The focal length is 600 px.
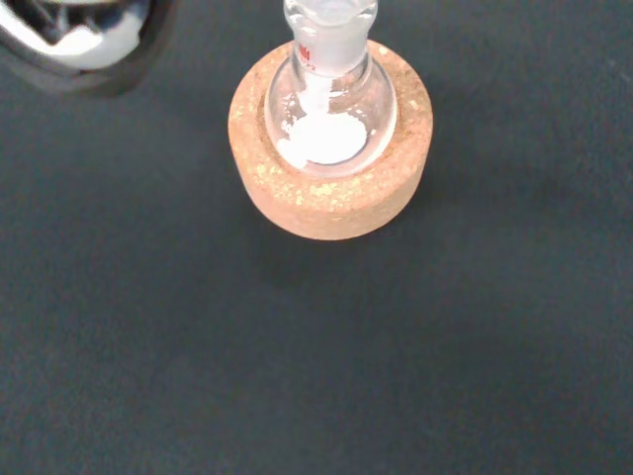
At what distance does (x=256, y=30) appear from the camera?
0.933 ft

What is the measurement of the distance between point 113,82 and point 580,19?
216 mm

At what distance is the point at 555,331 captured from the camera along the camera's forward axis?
0.760 feet

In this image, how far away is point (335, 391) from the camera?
0.226 meters

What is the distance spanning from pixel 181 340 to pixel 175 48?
0.137 m

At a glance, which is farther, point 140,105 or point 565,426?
point 140,105

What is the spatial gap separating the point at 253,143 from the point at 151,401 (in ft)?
0.342

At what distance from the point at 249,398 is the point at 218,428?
1.5 cm

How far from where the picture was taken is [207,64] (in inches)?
10.96

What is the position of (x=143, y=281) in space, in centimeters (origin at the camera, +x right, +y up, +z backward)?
(-7.0, -1.7, -24.3)

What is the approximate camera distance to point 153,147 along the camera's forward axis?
264mm

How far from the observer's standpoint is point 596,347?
22.9cm

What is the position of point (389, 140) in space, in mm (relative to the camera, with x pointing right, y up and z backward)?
(27, 38, -230)

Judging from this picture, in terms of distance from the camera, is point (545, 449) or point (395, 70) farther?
point (395, 70)

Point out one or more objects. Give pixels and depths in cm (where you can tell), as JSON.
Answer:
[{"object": "flask", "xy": [326, 119], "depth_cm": 21.9}, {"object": "cork ring", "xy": [331, 203]}]

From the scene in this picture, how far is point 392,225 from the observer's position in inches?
9.79

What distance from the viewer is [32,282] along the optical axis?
245mm

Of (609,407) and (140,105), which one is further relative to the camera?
(140,105)
